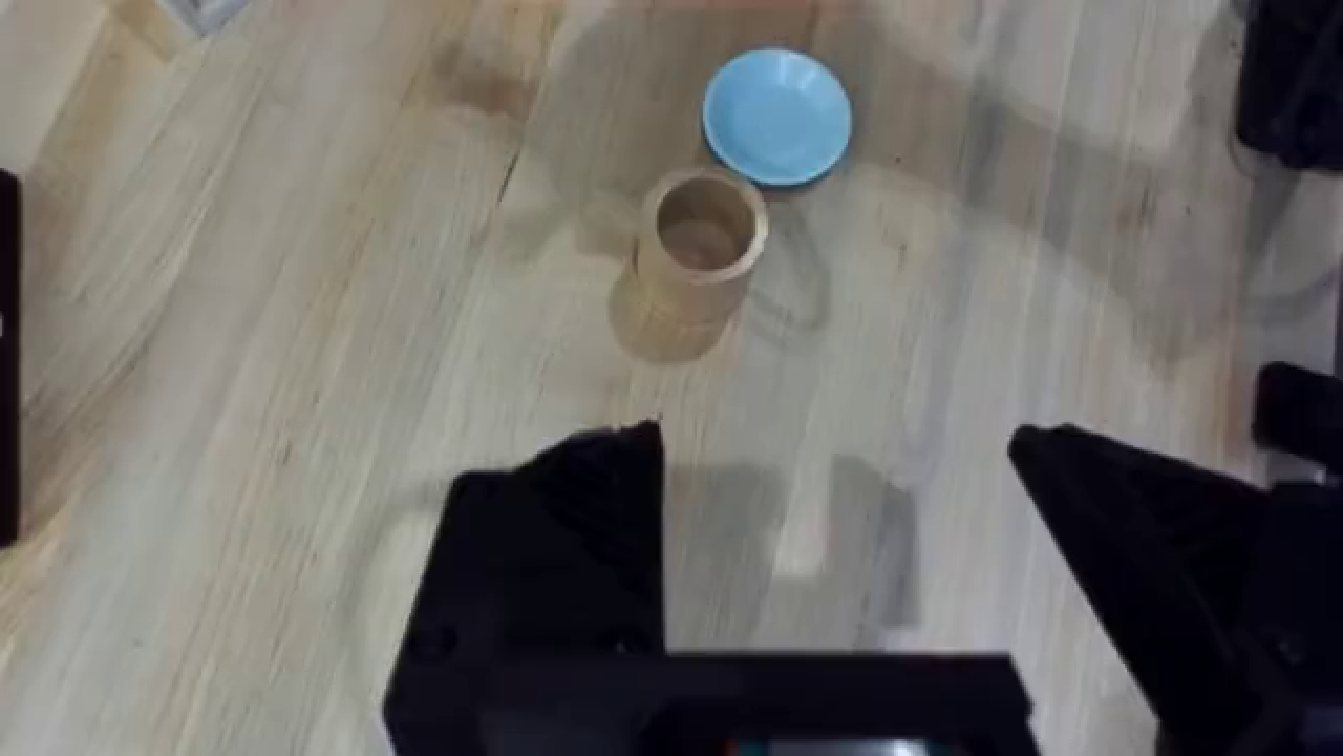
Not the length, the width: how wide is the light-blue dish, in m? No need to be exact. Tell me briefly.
I'd estimate 0.08 m.
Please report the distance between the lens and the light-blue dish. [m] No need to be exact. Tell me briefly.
I'd say 0.41 m.
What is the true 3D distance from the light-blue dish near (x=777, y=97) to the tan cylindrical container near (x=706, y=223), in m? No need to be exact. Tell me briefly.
I'd say 0.09 m.
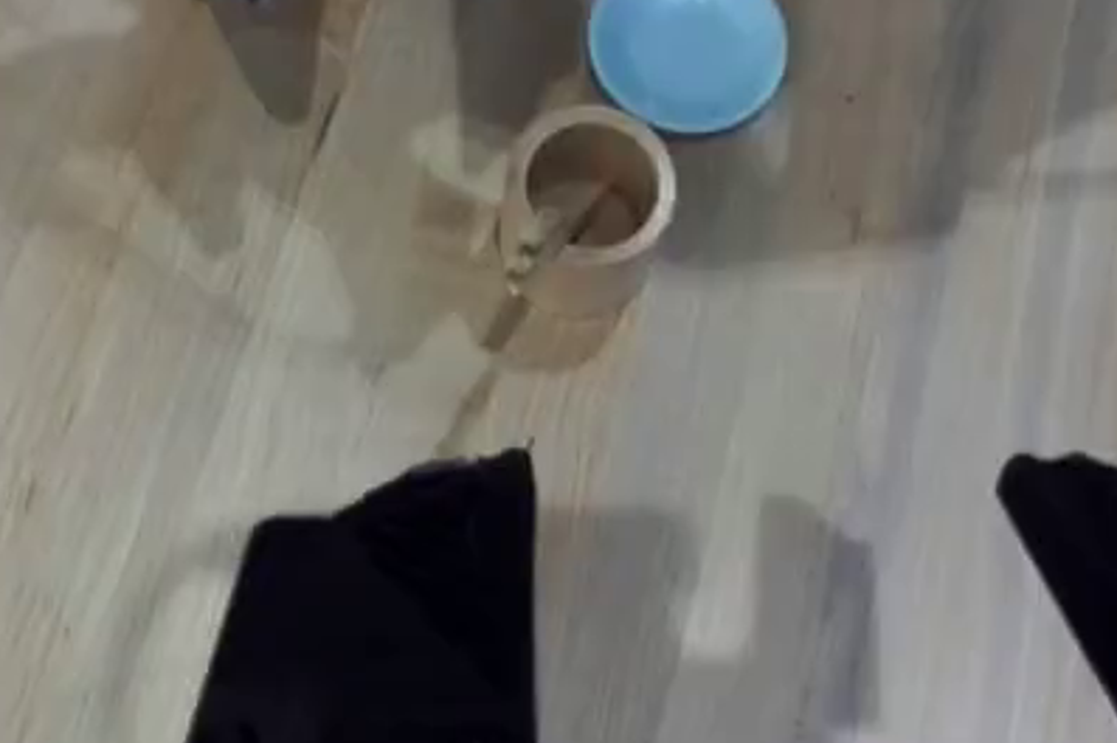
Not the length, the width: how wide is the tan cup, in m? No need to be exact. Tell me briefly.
I'd estimate 0.05 m.
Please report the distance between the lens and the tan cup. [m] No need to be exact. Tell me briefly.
I'd say 0.37 m.
